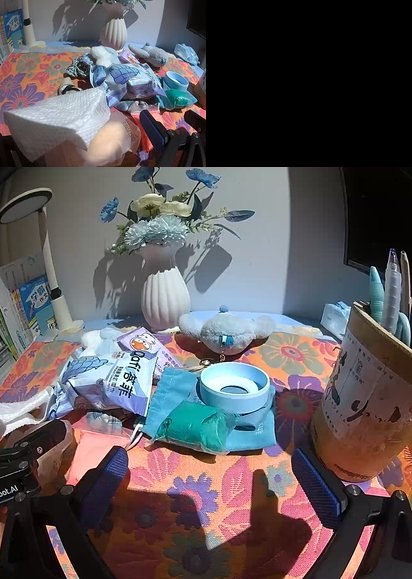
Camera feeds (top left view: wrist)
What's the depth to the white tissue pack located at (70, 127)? Around 7.6 cm.
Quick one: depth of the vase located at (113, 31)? Around 27.8 cm.
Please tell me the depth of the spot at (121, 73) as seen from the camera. Around 13.7 cm.
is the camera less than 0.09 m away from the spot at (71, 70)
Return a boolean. False
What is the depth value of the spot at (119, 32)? Around 28.1 cm.
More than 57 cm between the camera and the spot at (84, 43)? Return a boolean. False
